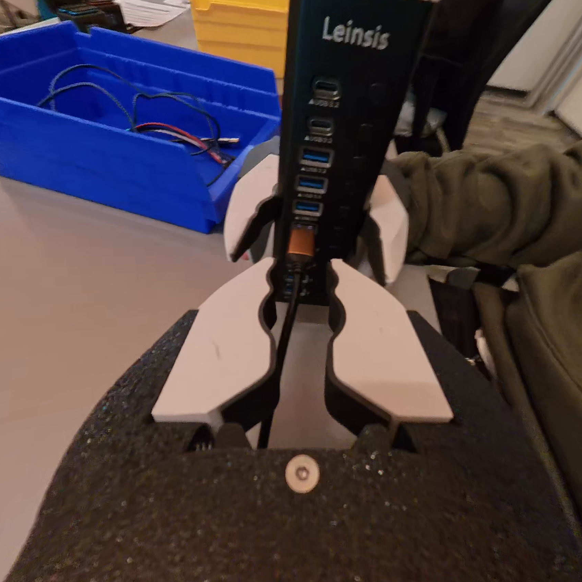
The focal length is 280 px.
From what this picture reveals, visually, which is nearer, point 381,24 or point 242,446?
point 242,446

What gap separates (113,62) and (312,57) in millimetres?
423

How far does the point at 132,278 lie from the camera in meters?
0.262

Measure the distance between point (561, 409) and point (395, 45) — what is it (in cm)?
23.7

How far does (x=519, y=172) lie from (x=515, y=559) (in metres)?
0.338

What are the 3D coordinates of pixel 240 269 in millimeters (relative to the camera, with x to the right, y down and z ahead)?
(-50, -22, 279)

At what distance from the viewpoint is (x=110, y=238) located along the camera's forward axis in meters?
0.289

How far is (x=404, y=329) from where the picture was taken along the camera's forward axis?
84 mm

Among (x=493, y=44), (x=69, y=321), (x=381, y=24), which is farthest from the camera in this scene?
(x=493, y=44)

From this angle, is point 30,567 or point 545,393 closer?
point 30,567

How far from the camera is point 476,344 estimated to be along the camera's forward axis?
27.1 cm

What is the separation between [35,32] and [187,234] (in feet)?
0.989

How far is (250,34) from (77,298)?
0.537 m

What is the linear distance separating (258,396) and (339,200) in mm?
109

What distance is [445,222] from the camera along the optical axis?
27.1cm

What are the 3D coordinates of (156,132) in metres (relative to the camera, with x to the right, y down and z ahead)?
(-0.195, -0.231, 0.405)

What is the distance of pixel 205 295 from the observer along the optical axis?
10.14 inches

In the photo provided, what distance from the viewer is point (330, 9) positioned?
8.9 centimetres

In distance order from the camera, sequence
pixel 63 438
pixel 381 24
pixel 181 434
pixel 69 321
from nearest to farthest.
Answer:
pixel 181 434 → pixel 381 24 → pixel 63 438 → pixel 69 321

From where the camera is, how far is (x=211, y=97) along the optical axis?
37.0 cm

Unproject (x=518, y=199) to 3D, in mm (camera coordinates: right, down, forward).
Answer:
(234, -94, 269)

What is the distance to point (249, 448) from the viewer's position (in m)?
0.057

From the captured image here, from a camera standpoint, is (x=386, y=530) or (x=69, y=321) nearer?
(x=386, y=530)
